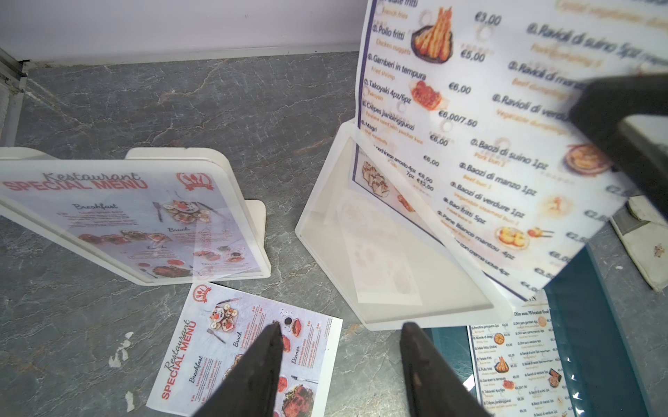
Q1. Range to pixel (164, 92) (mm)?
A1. Its depth is about 393 mm.

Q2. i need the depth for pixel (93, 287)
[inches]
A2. 12.0 in from the camera.

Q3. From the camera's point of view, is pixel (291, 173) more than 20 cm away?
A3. yes

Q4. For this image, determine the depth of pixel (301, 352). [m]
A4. It's about 0.310 m away.

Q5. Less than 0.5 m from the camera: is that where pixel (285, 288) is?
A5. yes

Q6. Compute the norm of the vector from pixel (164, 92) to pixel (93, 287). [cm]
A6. Looks like 29.3 cm.

